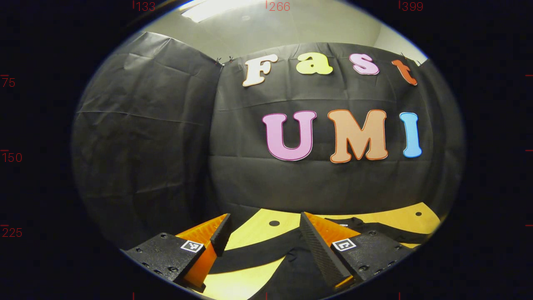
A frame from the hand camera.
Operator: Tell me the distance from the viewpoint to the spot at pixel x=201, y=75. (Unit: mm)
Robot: 771
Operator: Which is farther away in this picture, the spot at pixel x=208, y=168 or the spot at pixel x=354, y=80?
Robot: spot at pixel x=208, y=168
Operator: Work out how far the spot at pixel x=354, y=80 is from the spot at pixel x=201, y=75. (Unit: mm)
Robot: 1061
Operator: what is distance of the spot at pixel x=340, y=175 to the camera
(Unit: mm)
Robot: 573
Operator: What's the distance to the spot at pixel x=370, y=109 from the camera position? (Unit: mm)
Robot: 501
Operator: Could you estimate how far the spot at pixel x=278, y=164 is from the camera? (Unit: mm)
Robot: 698
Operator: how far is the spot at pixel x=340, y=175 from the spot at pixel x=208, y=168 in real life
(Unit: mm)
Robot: 832
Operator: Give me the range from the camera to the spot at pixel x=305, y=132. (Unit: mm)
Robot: 647
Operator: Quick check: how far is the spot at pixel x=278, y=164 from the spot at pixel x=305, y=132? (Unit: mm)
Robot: 235
